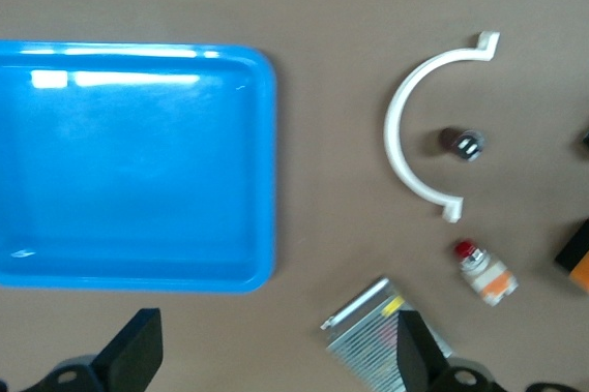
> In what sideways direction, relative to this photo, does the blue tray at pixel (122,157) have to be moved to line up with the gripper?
Right.
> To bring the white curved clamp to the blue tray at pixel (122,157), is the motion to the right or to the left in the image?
Left.
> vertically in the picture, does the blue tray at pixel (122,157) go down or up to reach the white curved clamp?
Up.
